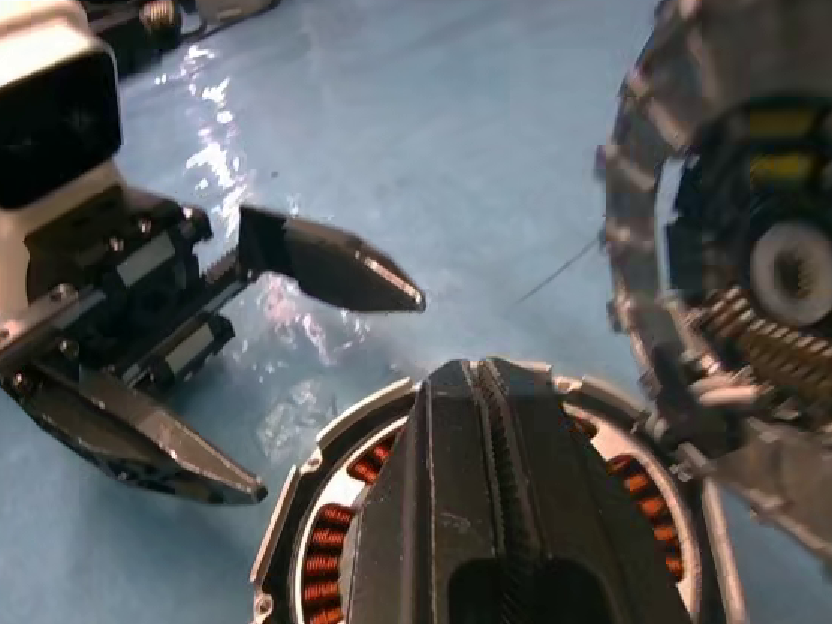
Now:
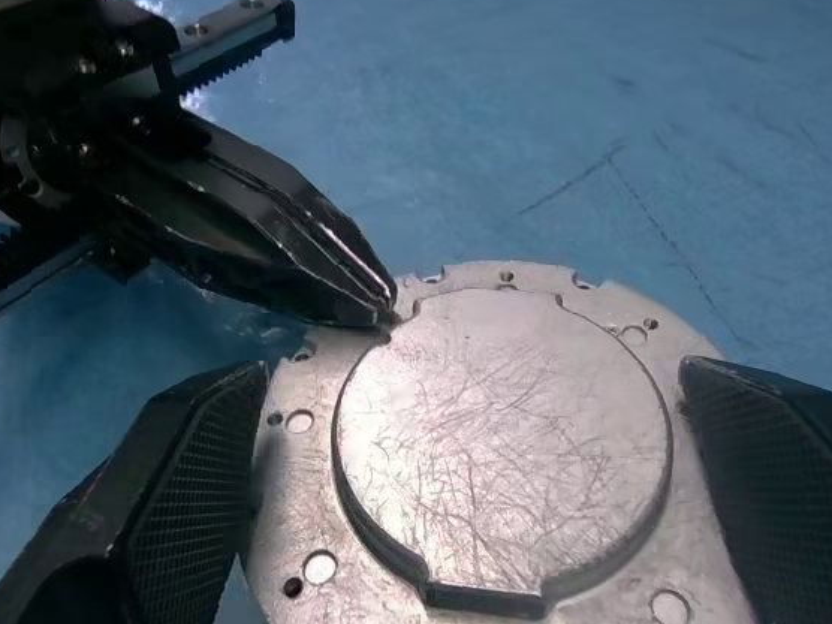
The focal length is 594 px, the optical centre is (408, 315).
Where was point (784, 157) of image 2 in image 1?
hidden
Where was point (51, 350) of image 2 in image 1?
hidden
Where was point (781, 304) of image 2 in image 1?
hidden
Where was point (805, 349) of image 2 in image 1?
hidden
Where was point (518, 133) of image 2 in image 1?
[521, 224]
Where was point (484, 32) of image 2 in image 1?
[486, 134]
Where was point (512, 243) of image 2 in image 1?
[519, 326]
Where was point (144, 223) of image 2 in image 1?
moved
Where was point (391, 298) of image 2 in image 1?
moved
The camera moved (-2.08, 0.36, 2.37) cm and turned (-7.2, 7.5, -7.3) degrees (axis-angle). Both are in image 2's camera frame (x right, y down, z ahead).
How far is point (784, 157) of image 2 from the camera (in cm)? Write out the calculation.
Same point in image 1: hidden, so can't triangulate
Depth ~ 22.0 cm
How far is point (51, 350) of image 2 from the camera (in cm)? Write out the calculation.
Same point in image 1: hidden, so can't triangulate
Depth ~ 16.3 cm
